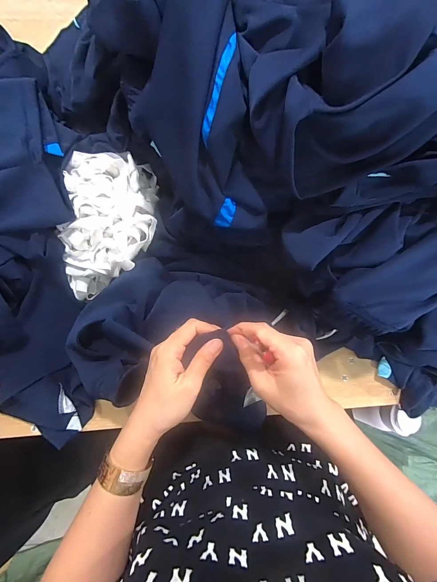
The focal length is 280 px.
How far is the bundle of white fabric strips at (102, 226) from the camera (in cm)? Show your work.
Edges: (95, 153), (90, 300)
Actual span ≈ 23.7 cm
Span in the image = √((95 - 90)² + (300 - 153)²) = 147 px
Depth = focal length · actual span / span in the image = 280 · 23.7 / 147 = 45.1 cm
